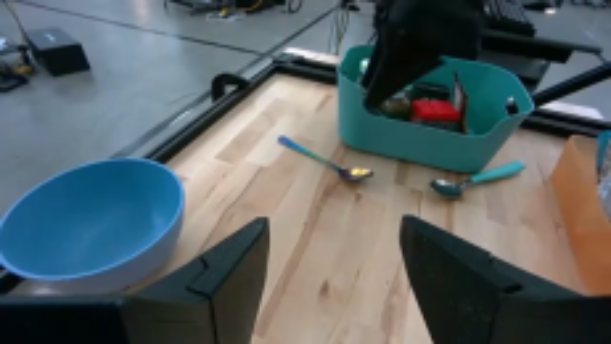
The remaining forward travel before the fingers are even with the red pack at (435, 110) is 14.3 inches.
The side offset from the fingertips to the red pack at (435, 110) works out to 6.9 inches to the right.
